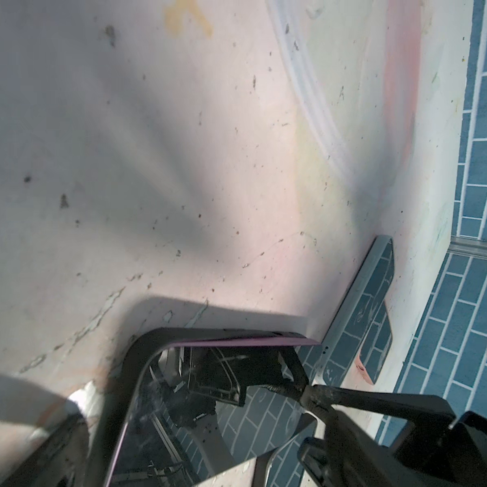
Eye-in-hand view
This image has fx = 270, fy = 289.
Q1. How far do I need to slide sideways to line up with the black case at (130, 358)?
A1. 1.0 inches to the left

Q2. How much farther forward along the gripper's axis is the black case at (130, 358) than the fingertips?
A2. 0.6 inches

